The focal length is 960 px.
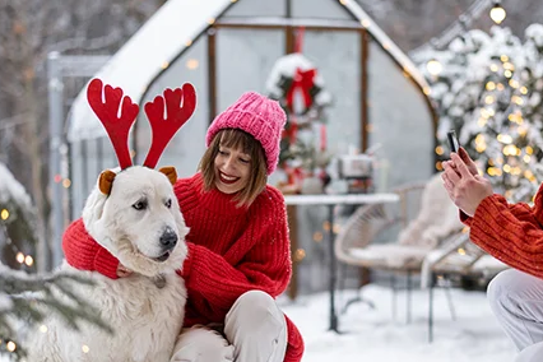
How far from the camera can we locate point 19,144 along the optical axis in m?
15.8

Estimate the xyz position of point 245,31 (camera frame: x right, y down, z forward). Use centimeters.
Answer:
(-22, -125, 807)

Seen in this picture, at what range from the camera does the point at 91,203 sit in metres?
3.15

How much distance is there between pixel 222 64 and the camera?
799 cm

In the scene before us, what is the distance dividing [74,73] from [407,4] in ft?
22.7

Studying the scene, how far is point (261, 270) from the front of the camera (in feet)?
11.3

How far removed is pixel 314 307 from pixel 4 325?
572 centimetres

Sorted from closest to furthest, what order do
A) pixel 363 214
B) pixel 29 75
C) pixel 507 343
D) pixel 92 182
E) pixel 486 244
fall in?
pixel 486 244 → pixel 507 343 → pixel 363 214 → pixel 92 182 → pixel 29 75

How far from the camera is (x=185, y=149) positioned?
7782 millimetres

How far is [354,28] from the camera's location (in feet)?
27.4

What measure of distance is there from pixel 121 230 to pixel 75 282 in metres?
0.85

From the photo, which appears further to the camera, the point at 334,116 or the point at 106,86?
the point at 334,116

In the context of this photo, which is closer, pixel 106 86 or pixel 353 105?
pixel 106 86

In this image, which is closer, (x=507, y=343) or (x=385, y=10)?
(x=507, y=343)

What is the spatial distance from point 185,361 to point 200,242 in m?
0.48

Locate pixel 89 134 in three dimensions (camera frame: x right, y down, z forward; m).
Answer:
(-1.63, -0.42, 8.69)

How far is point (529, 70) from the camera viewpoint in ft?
26.2

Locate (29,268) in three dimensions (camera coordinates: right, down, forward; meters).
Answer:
(-0.61, 0.22, 2.43)

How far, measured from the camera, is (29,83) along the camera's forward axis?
1448 centimetres

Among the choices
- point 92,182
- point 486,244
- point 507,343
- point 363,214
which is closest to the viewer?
point 486,244

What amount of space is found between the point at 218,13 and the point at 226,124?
184 inches

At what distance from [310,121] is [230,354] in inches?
184

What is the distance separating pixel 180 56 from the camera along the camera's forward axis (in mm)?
7757
